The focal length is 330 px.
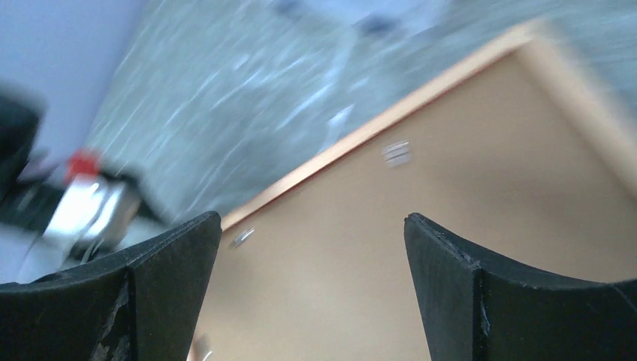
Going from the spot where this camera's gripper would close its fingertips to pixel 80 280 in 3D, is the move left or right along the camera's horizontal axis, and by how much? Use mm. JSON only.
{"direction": "left", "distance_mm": 49}

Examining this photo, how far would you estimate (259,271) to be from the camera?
0.341 meters

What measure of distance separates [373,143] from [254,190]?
148mm

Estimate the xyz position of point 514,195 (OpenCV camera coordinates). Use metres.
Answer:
(0.137, 0.012, 0.232)

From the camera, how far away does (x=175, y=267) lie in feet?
0.344

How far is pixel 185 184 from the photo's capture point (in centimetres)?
43.3

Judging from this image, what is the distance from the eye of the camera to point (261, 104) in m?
0.384

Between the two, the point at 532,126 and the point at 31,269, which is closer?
the point at 532,126

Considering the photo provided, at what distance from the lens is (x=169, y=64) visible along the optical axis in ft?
1.668

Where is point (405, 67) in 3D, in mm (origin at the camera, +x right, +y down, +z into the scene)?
(74, -102, 296)

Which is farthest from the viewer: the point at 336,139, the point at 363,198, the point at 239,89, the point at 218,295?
the point at 239,89

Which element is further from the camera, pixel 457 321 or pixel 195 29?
pixel 195 29

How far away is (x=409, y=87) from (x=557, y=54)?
11.0 centimetres

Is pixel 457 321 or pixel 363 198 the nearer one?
pixel 457 321

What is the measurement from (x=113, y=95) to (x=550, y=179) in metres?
0.669

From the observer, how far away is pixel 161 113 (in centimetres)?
49.5

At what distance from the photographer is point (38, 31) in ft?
1.705

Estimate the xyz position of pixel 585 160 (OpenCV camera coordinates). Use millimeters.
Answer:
(174, -12, 215)

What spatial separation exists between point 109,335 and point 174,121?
0.449 metres

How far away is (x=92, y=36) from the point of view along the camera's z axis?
22.53 inches

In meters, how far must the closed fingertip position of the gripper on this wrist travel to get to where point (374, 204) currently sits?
0.147

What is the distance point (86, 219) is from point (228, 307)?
0.169 m

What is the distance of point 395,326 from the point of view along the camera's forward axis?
259 millimetres

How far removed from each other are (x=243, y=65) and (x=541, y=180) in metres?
0.349

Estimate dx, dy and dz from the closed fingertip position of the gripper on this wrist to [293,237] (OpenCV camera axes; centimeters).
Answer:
(-2.5, 4.0, 17.7)

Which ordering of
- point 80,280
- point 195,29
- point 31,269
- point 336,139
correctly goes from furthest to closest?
point 31,269
point 195,29
point 336,139
point 80,280

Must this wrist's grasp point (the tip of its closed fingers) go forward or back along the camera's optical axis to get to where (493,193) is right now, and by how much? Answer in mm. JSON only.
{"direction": "forward", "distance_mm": 91}
